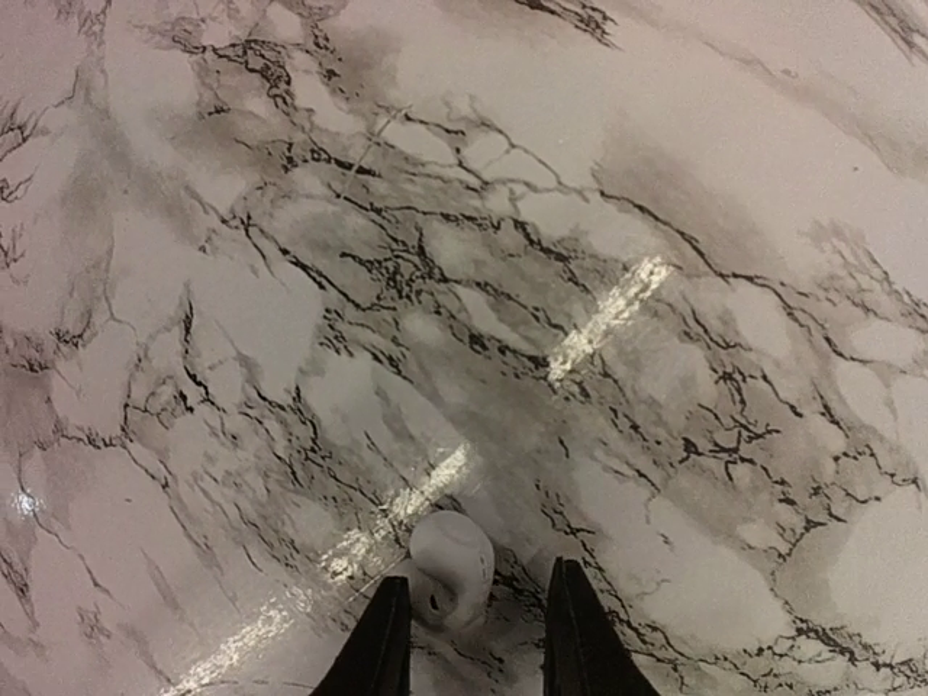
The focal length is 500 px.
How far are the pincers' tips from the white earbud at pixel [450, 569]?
1.2 cm

